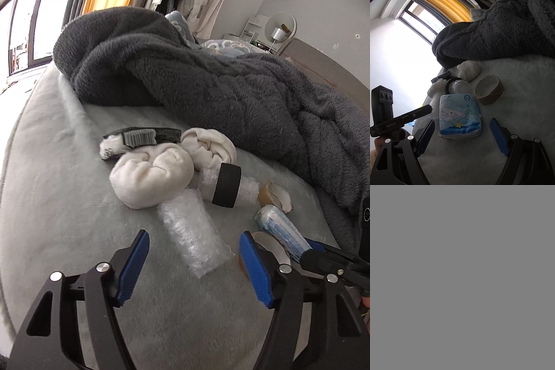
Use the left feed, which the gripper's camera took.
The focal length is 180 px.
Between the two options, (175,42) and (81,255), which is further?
(175,42)

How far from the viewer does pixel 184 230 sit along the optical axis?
0.392ft

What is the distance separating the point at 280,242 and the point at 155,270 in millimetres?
109

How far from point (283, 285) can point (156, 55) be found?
0.854ft

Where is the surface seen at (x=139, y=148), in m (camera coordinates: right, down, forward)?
(-0.038, -0.031, 0.143)

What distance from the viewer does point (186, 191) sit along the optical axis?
0.446 ft

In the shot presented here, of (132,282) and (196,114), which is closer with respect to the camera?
(132,282)

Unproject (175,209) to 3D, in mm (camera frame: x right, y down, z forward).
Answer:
(-7, 18, 126)

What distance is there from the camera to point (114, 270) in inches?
2.91

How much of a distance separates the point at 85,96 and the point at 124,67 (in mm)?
76

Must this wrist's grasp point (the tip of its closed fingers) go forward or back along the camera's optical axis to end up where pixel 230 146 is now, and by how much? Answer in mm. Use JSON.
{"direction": "forward", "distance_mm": 65}

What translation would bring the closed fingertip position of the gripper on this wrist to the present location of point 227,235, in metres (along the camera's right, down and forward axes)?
(0.033, 0.010, 0.026)

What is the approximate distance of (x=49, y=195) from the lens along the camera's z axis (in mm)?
121

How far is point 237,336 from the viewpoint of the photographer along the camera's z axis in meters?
0.095

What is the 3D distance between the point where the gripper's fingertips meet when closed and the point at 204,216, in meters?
0.016

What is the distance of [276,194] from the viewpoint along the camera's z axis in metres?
0.202

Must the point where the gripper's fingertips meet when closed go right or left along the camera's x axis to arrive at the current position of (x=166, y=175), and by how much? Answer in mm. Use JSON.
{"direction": "left", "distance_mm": 19}

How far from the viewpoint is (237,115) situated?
24.2cm

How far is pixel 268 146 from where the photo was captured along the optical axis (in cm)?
25.9

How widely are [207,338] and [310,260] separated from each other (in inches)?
3.98

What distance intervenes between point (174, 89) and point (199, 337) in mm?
266

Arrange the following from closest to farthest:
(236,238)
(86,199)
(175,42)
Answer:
(86,199) < (236,238) < (175,42)

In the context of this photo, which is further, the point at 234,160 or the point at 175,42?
the point at 175,42

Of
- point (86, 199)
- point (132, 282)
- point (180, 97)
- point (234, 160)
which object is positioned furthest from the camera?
point (180, 97)

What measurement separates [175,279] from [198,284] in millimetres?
18

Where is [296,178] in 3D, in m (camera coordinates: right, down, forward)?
(0.212, -0.014, 0.284)

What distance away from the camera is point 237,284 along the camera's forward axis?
0.125m
